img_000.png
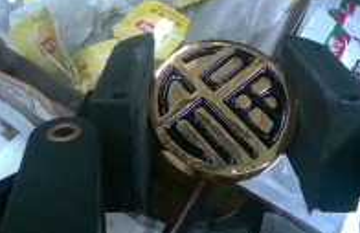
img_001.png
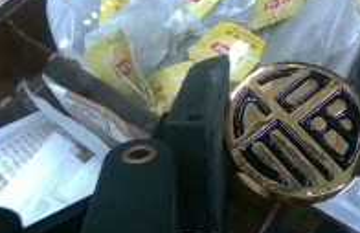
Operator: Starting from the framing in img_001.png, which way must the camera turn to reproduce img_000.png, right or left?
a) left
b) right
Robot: b
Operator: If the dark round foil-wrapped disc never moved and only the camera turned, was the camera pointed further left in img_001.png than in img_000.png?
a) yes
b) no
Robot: a
